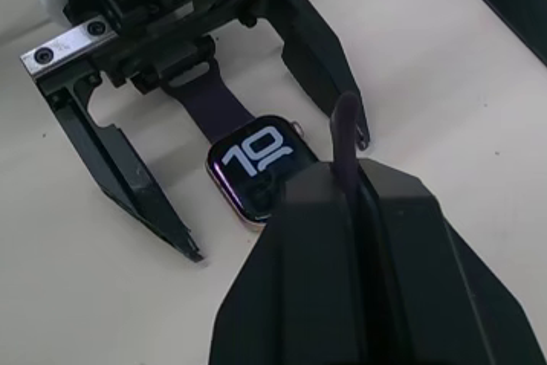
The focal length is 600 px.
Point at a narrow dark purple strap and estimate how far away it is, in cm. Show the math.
Position in the image: (214, 109)
Opposite edges: (190, 114), (228, 89)
Apparent span = √((228 − 190)² + (114 − 89)²) = 45 px
Physical span ≈ 1.9 cm
Distance from the camera = focal length × physical span / apparent span = 600 × 1.9 / 45 = 25.3 cm
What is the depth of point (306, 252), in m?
0.069
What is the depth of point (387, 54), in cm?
24.6
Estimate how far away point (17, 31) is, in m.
0.319
